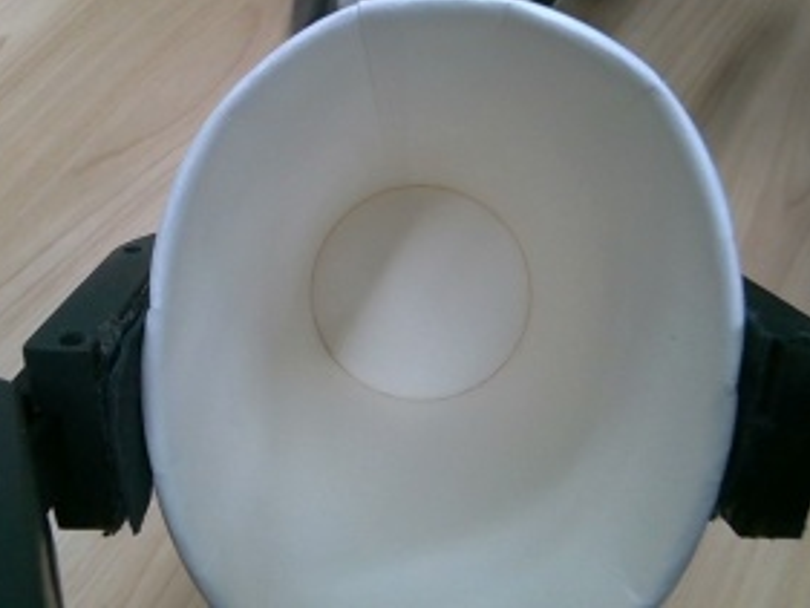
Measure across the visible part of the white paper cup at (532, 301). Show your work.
Real span ≈ 6.7 cm
Edge pixels: (154, 301), (739, 301)
Span in pixels = 739 − 154 = 585 px
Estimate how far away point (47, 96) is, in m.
0.225
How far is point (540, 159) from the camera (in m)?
0.091
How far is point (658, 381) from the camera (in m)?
0.078
